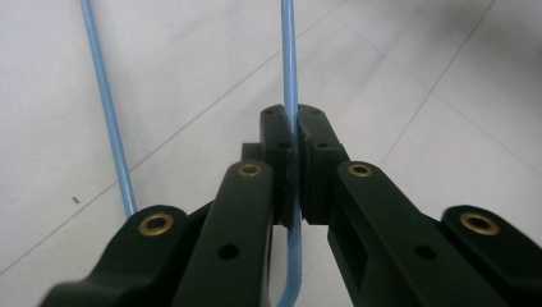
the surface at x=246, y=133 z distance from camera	15 centimetres
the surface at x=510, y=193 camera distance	17 centimetres
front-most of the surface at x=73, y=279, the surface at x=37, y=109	the surface at x=73, y=279
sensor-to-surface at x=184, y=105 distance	15 centimetres
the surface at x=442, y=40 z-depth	22 centimetres
